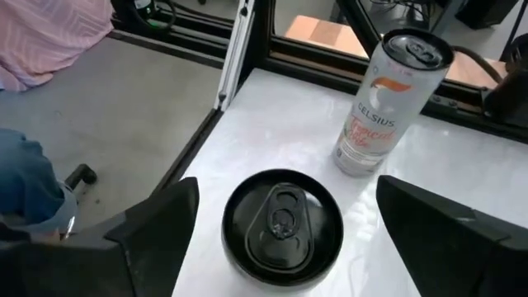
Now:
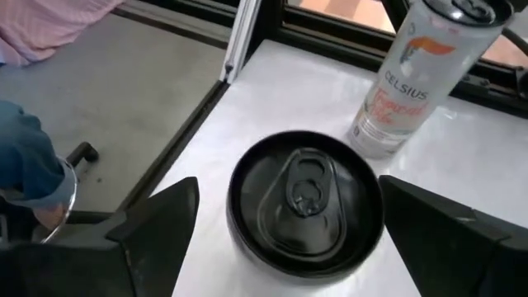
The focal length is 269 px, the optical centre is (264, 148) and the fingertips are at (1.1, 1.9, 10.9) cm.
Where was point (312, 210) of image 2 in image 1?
[287, 233]
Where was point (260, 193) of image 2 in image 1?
[247, 222]
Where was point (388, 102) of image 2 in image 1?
[363, 129]
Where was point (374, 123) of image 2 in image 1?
[352, 146]
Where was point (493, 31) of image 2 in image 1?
[441, 72]
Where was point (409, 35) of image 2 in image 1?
[374, 75]
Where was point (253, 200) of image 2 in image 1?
[242, 227]
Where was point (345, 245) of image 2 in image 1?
[312, 260]
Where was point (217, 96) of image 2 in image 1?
[212, 124]
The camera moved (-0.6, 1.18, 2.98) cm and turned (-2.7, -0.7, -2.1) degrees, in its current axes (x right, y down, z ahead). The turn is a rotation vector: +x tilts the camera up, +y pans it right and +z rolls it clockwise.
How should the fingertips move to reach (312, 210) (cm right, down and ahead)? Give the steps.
Same point in image 1: (287, 233)
Lens distortion: small
Without the rotation = (287, 233) rotated by (2.7, 0.7, 2.1) degrees = (287, 220)
Disparity in x = 287 − 312 = -25 px
Pixels from centre = 287 − 264 = 23 px
Depth = (focal length × move right − pixels from centre × move ahead) / disparity = (269 × (-0.6) − 23 × 2.98) / (-25) = (-161.4 − 68.54) / (-25) = -229.94 / (-25) = 9.2 cm
Right of the camera = (x − centre x) × depth / focal length = (312 − 264) × 9.2 / 269 = 1.6 cm
Down from the camera = (y − centre y) × depth / focal length = (210 − 148) × 9.2 / 269 = 2.1 cm
Offset = (right, down, depth) − fingertips = (1.6, 2.1, 9.2) − (1.1, 1.9, 10.9) = (0.5, 0.2, -1.7) cm
Between the fingers? yes
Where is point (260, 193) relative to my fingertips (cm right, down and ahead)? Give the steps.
Same point in image 1: (247, 222)
Lens distortion: small
Without the rotation = (247, 222) rotated by (2.7, 0.7, 2.1) degrees = (248, 208)
Disparity in y = 208 − 193 = 15 px
Pixels from centre = 208 − 148 = 60 px
Depth = (focal length × move down − pixels from centre × move ahead) / disparity = (269 × 1.18 − 60 × 2.98) / 15 = (317.42 − 178.8) / 15 = 138.62 / 15 = 9.2 cm
Right of the camera = (x − centre x) × depth / focal length = (260 − 264) × 9.2 / 269 = -0.1 cm
Down from the camera = (y − centre y) × depth / focal length = (193 − 148) × 9.2 / 269 = 1.5 cm
Offset = (right, down, depth) − fingertips = (-0.1, 1.5, 9.2) − (1.1, 1.9, 10.9) = (-1.2, -0.4, -1.7) cm
Between the fingers? yes
